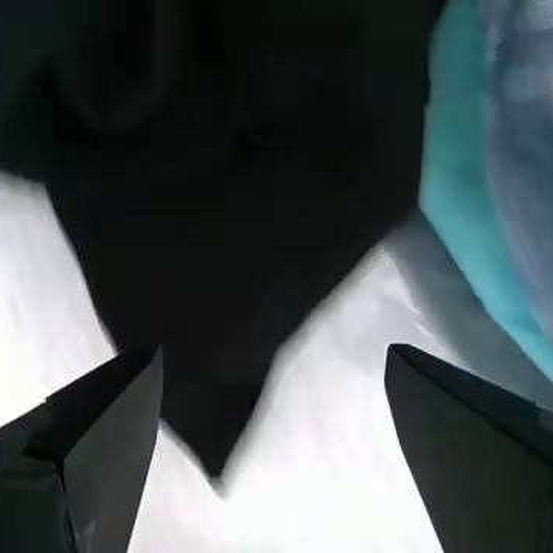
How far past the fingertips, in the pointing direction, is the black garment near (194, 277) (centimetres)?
It's 10.0 centimetres.
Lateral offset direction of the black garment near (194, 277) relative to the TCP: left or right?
Pretty sure it's left.
